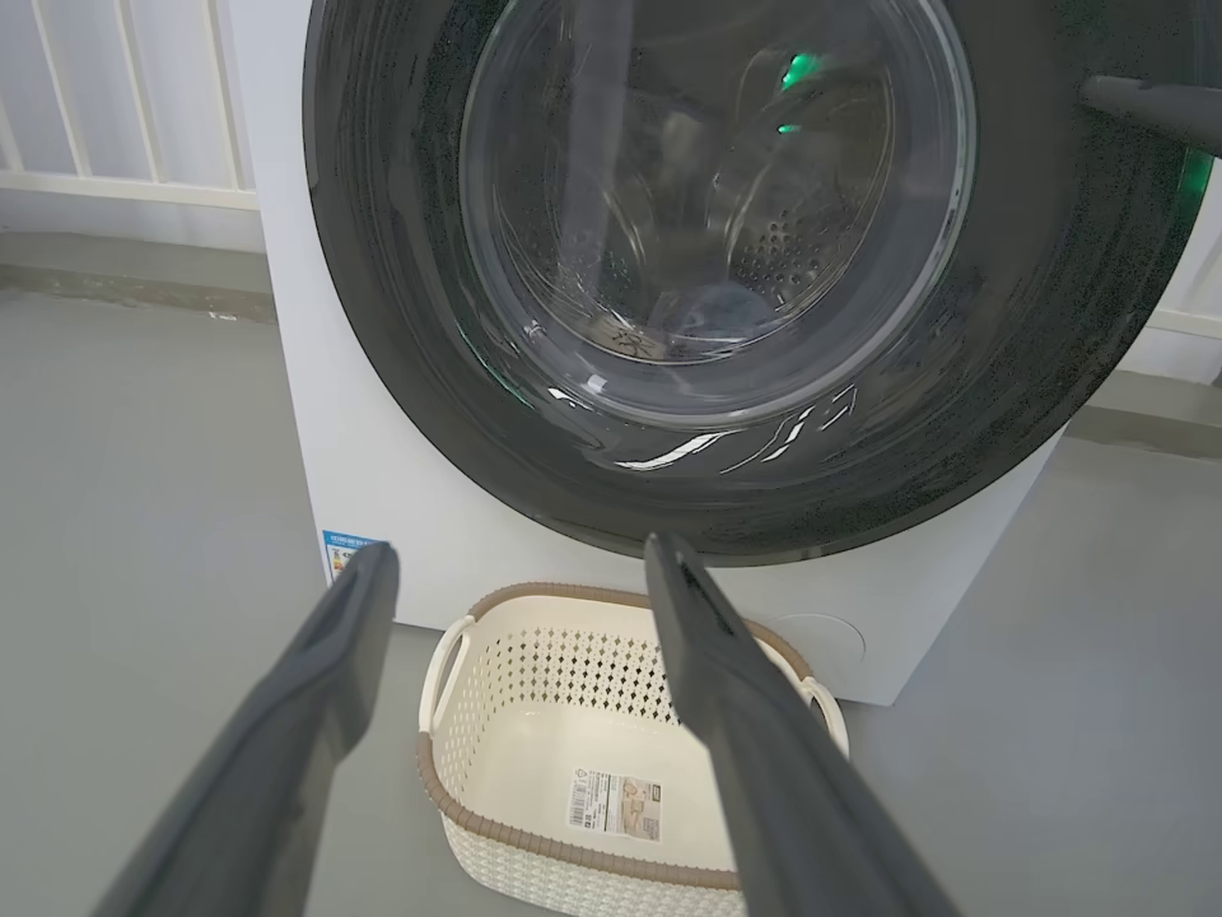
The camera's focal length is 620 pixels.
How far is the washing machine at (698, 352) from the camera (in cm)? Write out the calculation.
Actual size: about 53.4 cm
Endpoints: (285, 352), (1124, 352)
Size in the image = 1124 - 285 = 839 px
Distance from the camera = focal length * actual size / size in the image = 620 * 53.4 / 839 = 39.5 cm
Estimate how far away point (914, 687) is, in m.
0.62
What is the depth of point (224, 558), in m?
0.72
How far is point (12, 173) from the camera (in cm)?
123.5
